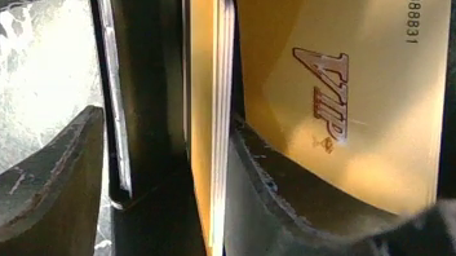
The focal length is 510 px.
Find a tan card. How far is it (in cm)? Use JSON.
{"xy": [344, 49], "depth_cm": 13.4}
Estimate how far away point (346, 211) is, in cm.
7.4
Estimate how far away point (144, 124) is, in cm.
15.7
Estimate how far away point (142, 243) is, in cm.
15.6
